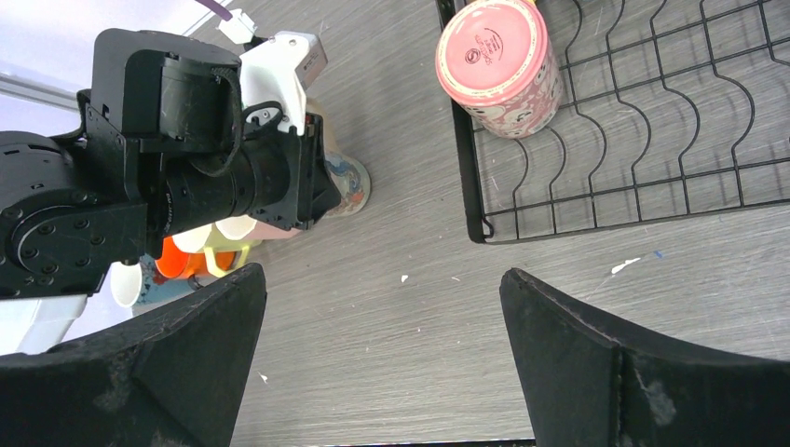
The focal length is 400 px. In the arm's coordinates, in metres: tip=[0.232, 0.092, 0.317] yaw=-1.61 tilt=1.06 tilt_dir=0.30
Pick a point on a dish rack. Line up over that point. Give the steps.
Dish rack: at (662, 144)
Spot straight below the gripper: (536, 269)
Gap right in the picture ≈ 0.116 m
Gap up in the picture ≈ 0.113 m
Picture right, in the arm's axes = (cos(yaw), sin(yaw)) = (cos(-1.61), sin(-1.61)) = (-0.039, -0.999)
Picture up, in the arm's axes = (-sin(yaw), cos(yaw)) = (0.999, -0.039)
Move = gap right · picture right + gap up · picture up = 0.116 · (-0.039, -0.999) + 0.113 · (0.999, -0.039) = (0.108, -0.120) m
Goal = tip + move = (0.232, 0.092) + (0.108, -0.120) = (0.340, -0.028) m
Distance to move = √(0.108² + (-0.120)²) = 0.161 m
Lined up to begin with (within 0.02 m)? 0.161 ≥ 0.02, so no
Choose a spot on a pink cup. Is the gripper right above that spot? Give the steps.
Pink cup: at (497, 69)
Spot straight below the gripper: (536, 269)
Gap right in the picture ≈ 0.004 m
Gap up in the picture ≈ 0.149 m
Picture right, in the arm's axes = (cos(yaw), sin(yaw)) = (cos(-1.61), sin(-1.61)) = (-0.039, -0.999)
Picture up, in the arm's axes = (-sin(yaw), cos(yaw)) = (0.999, -0.039)
Move = gap right · picture right + gap up · picture up = 0.004 · (-0.039, -0.999) + 0.149 · (0.999, -0.039) = (0.149, -0.010) m
Goal = tip + move = (0.232, 0.092) + (0.149, -0.010) = (0.381, 0.082) m
Distance to move = √(0.149² + (-0.010)²) = 0.149 m
Lined up (within 0.02 m)? 0.149 ≥ 0.02, so no
